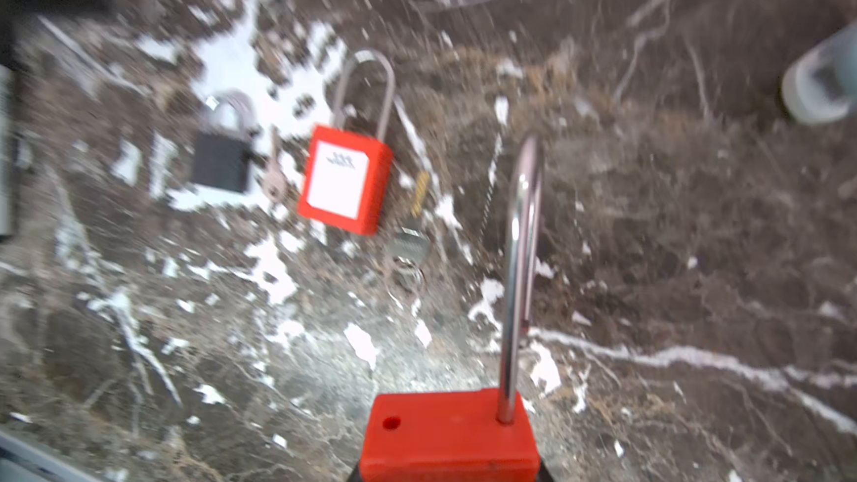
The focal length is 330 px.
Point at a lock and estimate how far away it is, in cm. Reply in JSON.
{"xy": [348, 161], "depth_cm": 16.9}
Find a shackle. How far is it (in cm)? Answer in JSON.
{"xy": [362, 56], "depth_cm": 18.3}
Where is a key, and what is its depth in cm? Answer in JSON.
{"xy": [273, 182], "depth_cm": 19.7}
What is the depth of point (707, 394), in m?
0.174
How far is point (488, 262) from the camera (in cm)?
18.4
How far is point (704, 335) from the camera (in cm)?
17.2
